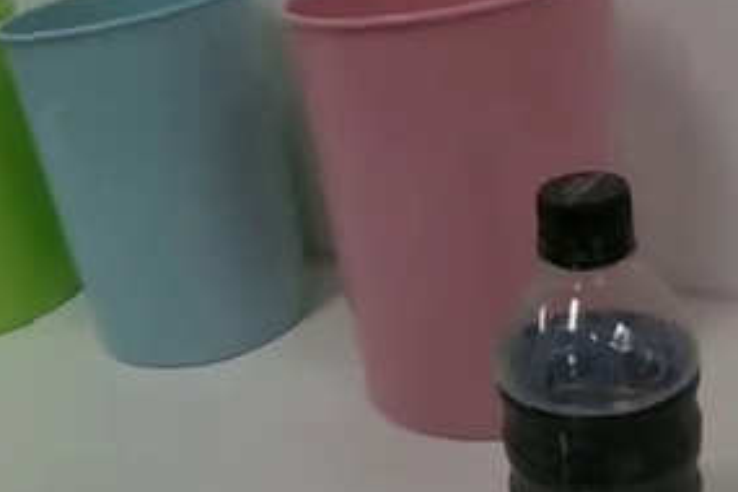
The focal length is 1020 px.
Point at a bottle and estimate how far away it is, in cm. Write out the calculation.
Location: (602, 469)
Edge pixels: (503, 425), (700, 425)
Size in pixels = 700 − 503 = 197 px
True size ≈ 6.5 cm
Distance = focal length × true size / size in pixels = 1020 × 6.5 / 197 = 33.7 cm
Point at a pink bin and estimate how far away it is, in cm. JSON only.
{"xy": [464, 174], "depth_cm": 46.3}
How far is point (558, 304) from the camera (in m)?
0.337
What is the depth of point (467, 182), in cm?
46.6
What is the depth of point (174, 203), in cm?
61.3
